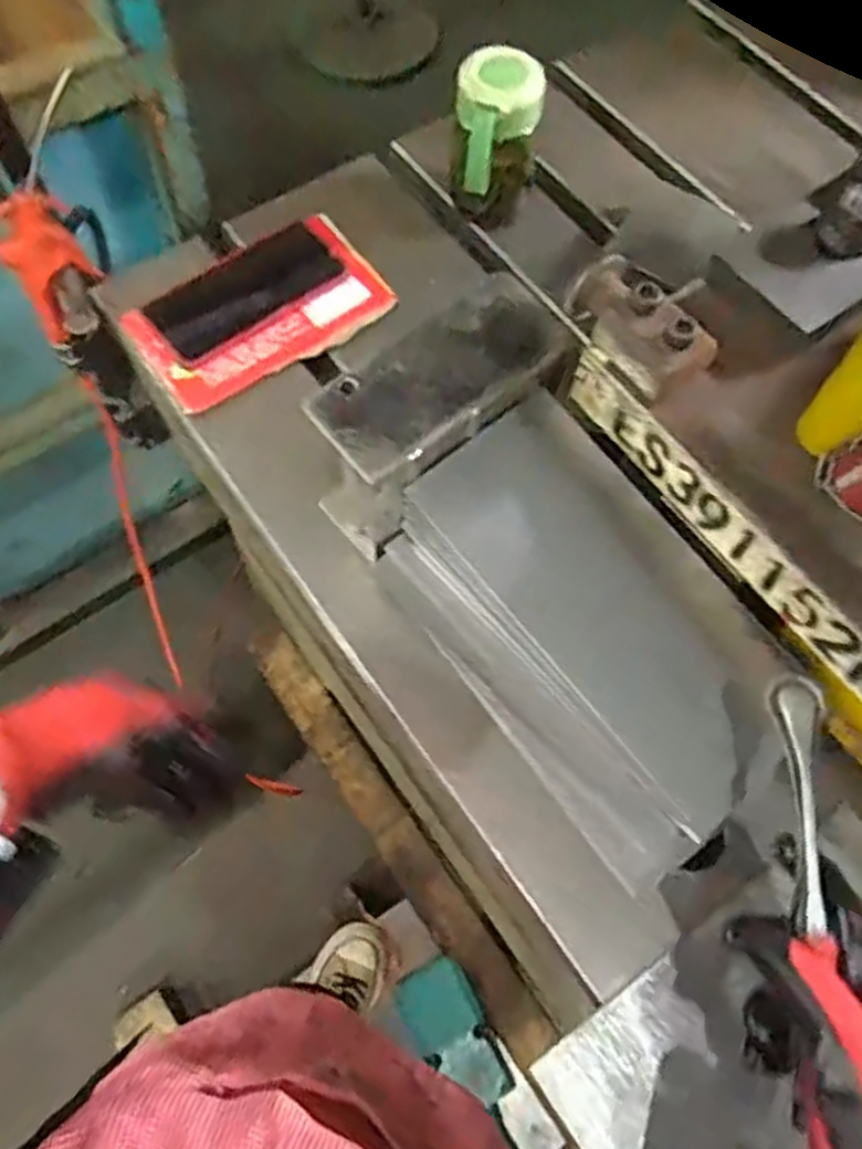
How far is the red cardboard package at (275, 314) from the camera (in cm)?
67.6
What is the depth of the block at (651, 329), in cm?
49.2
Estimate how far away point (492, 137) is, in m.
0.644
